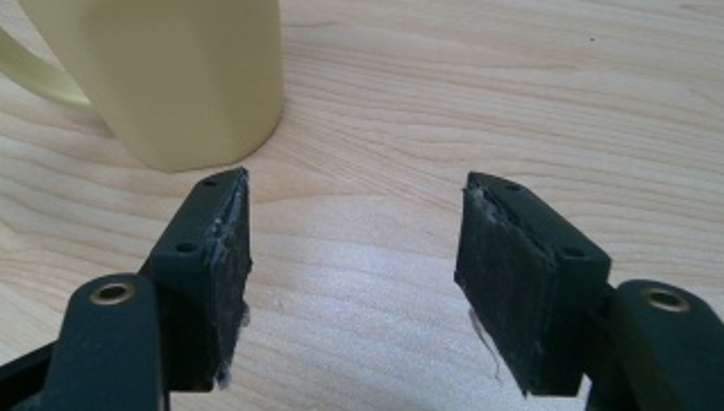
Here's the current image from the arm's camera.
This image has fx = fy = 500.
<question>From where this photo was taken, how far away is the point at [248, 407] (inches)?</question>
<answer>The point at [248, 407] sits about 5.5 in away.</answer>
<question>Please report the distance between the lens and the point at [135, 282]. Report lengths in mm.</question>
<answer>The point at [135, 282] sits about 69 mm away.</answer>
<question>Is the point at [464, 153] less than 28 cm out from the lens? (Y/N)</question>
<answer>Y</answer>
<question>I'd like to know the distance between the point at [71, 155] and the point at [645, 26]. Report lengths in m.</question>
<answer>About 0.265 m.</answer>
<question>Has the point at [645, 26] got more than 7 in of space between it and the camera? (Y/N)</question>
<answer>Y</answer>
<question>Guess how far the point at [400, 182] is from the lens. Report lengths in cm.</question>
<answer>It's about 18.5 cm away.</answer>
